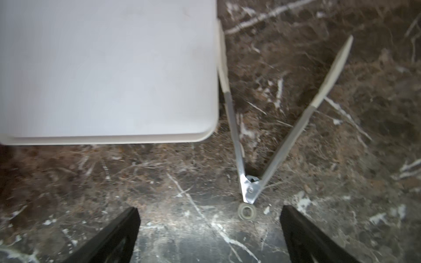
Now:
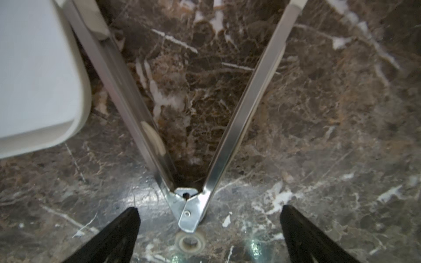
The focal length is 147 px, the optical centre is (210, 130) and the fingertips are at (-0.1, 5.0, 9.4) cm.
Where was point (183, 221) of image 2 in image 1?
[247, 195]
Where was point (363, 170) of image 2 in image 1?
[357, 195]
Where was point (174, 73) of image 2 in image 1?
[253, 121]
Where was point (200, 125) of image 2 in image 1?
[261, 147]
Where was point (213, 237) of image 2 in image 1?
[257, 220]
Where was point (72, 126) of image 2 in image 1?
[205, 135]
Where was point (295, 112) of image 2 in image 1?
[313, 151]
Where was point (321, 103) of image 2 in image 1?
[327, 149]
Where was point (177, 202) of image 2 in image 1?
[246, 182]
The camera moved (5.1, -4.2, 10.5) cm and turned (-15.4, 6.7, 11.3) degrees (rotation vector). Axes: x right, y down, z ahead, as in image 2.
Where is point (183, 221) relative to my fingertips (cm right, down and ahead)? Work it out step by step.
In image 1: (247, 195)
Lens distortion: small
Corrected for the turn = (247, 195) rotated by (15.4, -6.7, -11.3) degrees = (234, 145)
Shift in y = 145 - 221 = -76 px
Pixels from centre = 145 - 130 = 15 px
Depth = (focal length · move down - pixels from centre · move ahead) / shift = (147 · (-4.2) - 15 · 10.5) / (-76) = (-617.4 - 157.5) / (-76) = -774.9 / (-76) = 10.2 cm
Right of the camera ≈ -1.9 cm
Down from the camera ≈ 5.9 cm
From the fingertips = (right, down, depth) - fingertips = (-1.9, 5.9, 10.2) - (-0.1, 5.0, 9.4) = (-1.8, 0.9, 0.8) cm
Between the fingers? maybe
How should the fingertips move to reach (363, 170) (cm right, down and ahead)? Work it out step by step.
In image 1: (357, 195)
Lens distortion: small, but non-square pixels can throw off triangulation
Depth ≈ 11.5 cm
Right of the camera ≈ 12.0 cm
Down from the camera ≈ 2.9 cm
From the fingertips = (right, down, depth) - fingertips = (12.0, 2.9, 11.5) - (-0.1, 5.0, 9.4) = (12.1, -2.1, 2.1) cm
Between the fingers? no
